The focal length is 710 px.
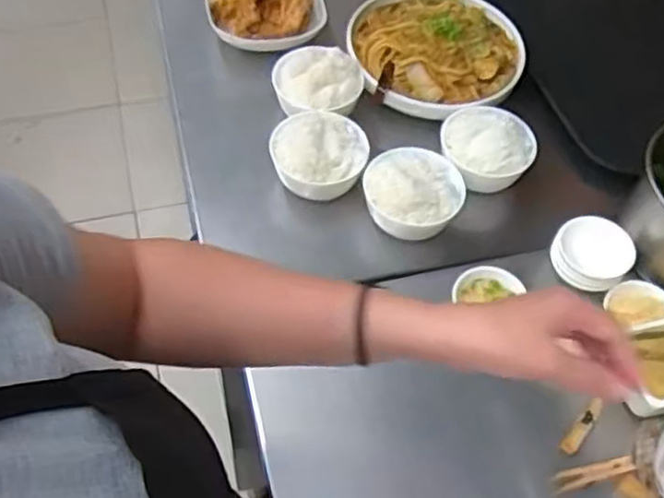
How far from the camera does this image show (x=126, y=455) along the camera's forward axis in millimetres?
262

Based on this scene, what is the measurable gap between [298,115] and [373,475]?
390 mm

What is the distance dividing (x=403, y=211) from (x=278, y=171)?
5.43 inches

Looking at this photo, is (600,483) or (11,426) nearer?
(11,426)

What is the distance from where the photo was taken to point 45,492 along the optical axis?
233mm

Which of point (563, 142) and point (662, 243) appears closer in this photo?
point (662, 243)

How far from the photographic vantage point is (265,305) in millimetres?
442

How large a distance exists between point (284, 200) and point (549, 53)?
0.511 meters

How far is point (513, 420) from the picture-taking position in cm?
61.9

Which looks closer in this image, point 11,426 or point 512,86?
point 11,426

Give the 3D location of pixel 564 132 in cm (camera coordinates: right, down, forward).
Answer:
(29.5, -14.8, 89.5)

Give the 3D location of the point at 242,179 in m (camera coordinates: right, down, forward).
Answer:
(-0.101, -0.079, 0.802)

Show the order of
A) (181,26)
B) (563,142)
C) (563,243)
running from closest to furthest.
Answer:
(563,243), (563,142), (181,26)

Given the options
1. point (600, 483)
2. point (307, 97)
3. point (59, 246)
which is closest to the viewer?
point (59, 246)

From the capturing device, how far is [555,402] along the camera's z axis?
24.92 inches

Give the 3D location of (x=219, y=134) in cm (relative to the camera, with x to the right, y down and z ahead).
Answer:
(-13.0, -13.3, 82.1)

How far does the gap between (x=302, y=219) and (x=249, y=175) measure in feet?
0.252

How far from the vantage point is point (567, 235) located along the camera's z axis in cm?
70.0

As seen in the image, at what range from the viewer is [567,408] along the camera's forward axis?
635 mm

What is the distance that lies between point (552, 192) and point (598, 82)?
10.31 inches

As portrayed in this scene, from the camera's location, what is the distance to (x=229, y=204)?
2.647 ft

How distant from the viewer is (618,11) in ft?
3.234

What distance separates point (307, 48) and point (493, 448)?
0.506 meters
